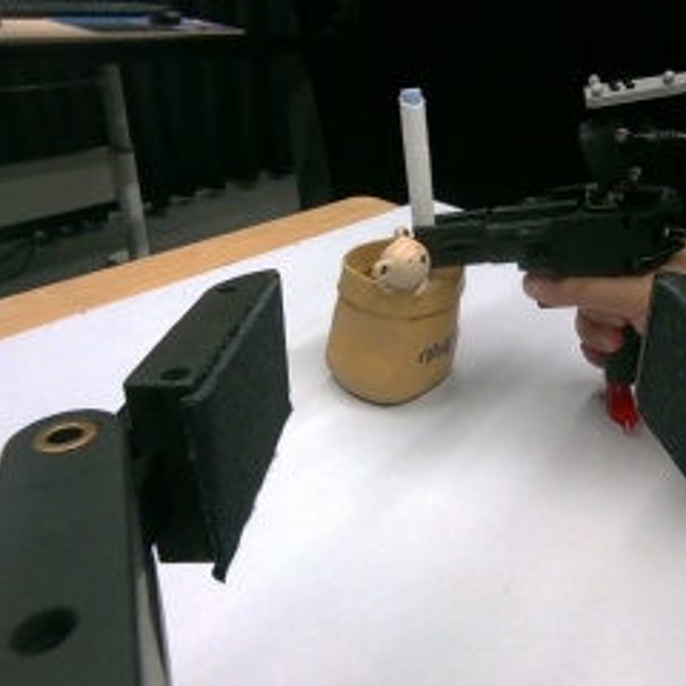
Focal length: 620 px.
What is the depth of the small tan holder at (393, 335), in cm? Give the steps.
Real span ≈ 7.4 cm
Edges: (336, 313), (457, 335)
Apparent span = sqrt((457 - 336)^2 + (335 - 313)^2) = 123 px
Distance = focal length * real span / apparent span = 620 * 7.4 / 123 = 37.3 cm
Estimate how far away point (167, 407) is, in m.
0.075
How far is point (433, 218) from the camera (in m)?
0.357
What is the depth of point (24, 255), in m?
2.010
